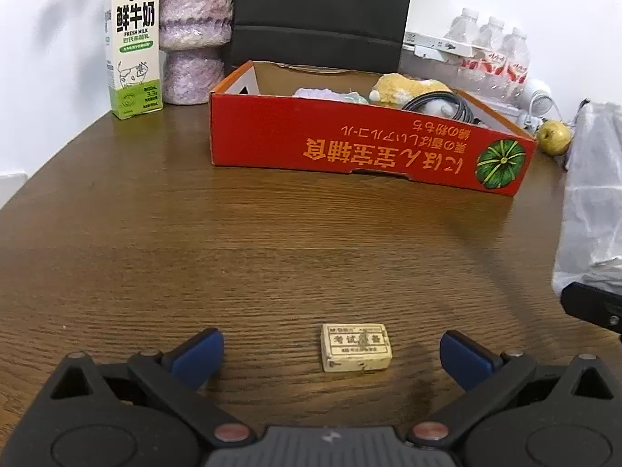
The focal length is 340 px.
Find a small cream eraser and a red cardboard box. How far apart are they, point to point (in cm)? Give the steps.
Small cream eraser: pixel (350, 347), depth ≈ 15.0 cm
Red cardboard box: pixel (259, 125), depth ≈ 27.3 cm
Offset across the image ≈ 16.6 cm
Depth offset = 27.3 − 15.0 = 12.3 cm
Distance = √(offset across the image² + depth offset²) = √(16.6² + 12.3²) = 20.7 cm
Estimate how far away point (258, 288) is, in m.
0.188
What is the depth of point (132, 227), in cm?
21.5
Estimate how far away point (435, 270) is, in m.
0.221
